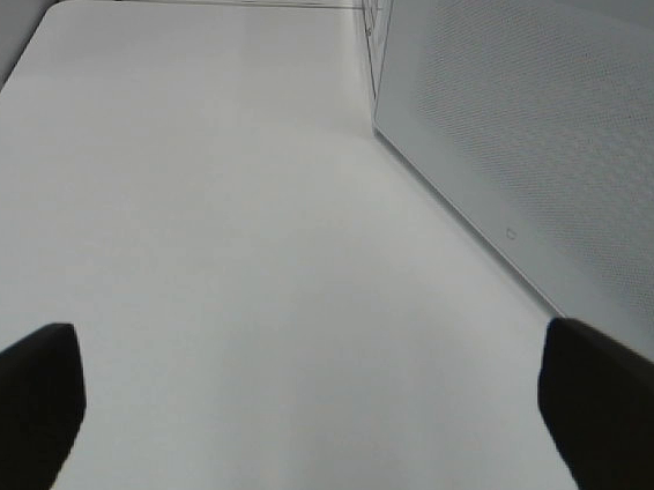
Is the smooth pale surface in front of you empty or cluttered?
The smooth pale surface is empty in the middle.
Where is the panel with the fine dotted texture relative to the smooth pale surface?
The dotted panel is next to the smooth pale surface, on its right side in your view.
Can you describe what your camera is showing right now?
I see a smooth, pale grey-white surface with a grey panel of fine dotted texture along the right, and two dark gripper fingers at the lower corners.
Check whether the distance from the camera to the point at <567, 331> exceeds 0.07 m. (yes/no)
yes
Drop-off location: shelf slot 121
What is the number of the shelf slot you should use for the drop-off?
Slot 121
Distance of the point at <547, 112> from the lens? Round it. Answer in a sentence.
The distance between the lens and the point at <547, 112> is 0.34 m.
